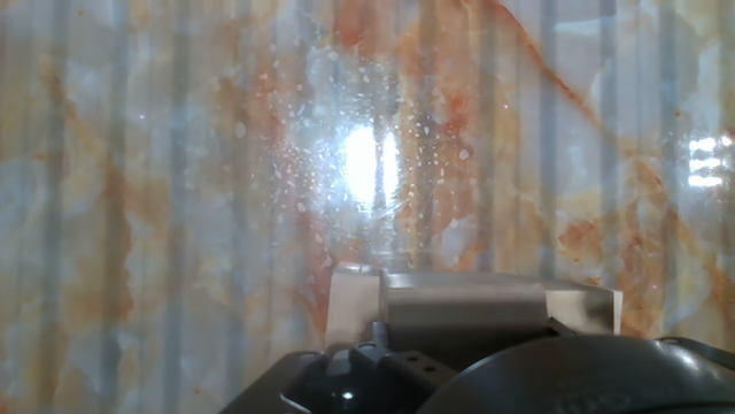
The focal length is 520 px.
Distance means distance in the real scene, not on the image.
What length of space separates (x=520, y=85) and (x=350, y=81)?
12.7 cm

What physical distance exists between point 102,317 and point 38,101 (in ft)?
0.546

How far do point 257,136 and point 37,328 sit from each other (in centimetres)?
21.2

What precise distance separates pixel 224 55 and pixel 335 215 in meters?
0.145

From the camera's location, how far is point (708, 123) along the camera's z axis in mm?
389

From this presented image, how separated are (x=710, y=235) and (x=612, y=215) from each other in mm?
74

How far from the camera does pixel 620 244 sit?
1.261 feet

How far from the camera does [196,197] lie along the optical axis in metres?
0.383

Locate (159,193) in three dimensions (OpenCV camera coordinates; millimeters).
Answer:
(-159, -11, 383)

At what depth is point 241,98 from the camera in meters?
0.386

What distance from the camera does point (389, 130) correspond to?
0.387 metres

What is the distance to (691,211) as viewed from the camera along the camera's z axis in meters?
0.386

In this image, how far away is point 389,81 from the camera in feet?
1.274

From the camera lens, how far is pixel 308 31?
1.277ft

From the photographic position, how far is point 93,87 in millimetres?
386

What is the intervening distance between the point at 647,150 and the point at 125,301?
0.399 metres

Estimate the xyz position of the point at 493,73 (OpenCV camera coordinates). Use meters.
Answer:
(0.089, -0.102, 0.389)

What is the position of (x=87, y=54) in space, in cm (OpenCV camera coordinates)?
(-21.3, -11.5, 38.7)
